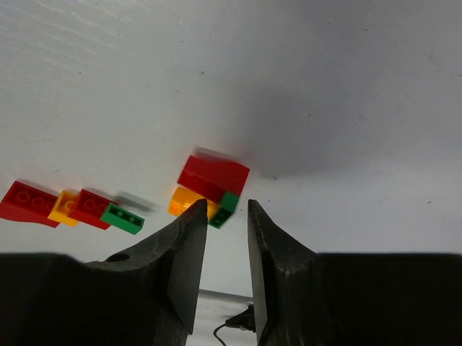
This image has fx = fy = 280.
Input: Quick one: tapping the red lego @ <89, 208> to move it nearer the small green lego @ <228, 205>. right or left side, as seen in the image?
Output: left
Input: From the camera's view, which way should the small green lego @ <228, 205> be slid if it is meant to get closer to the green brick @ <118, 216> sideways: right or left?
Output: left
